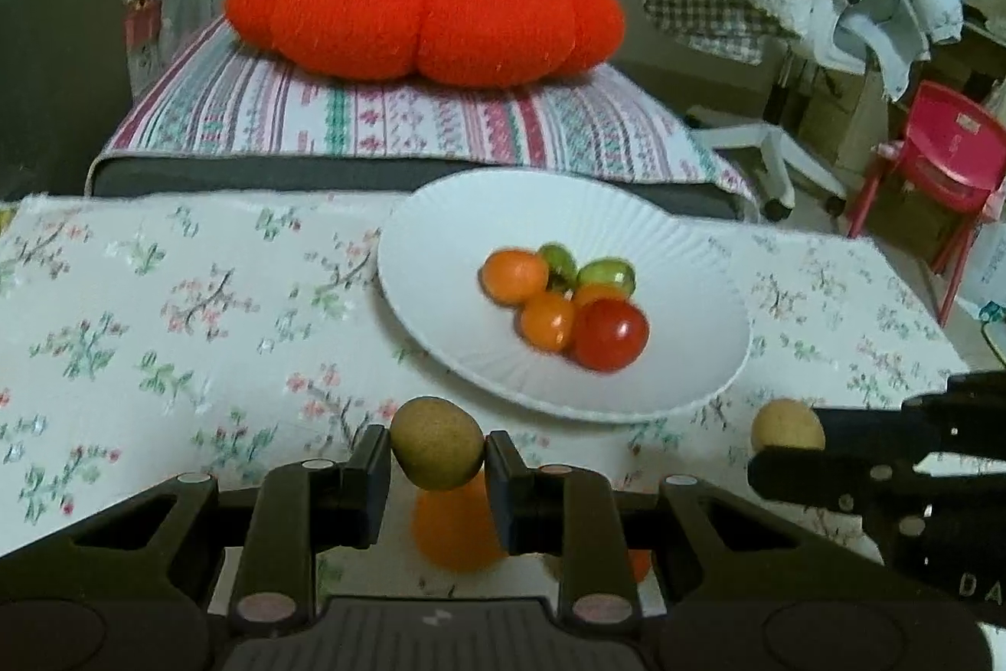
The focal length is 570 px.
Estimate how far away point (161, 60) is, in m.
1.534
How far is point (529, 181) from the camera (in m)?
0.380
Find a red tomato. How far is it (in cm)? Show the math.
Location: (612, 330)
Endpoints: (603, 371), (617, 300)
Apparent size = sqrt((617 - 603)**2 + (371 - 300)**2) = 72 px
True size ~ 3.6 cm
Distance = focal length * true size / apparent size = 570 * 3.6 / 72 = 28.5 cm
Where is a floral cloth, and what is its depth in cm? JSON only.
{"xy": [127, 344], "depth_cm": 27.3}
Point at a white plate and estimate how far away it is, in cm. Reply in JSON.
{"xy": [442, 234], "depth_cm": 33.8}
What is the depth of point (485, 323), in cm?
30.4
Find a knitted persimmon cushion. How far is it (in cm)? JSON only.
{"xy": [369, 5], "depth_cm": 37.2}
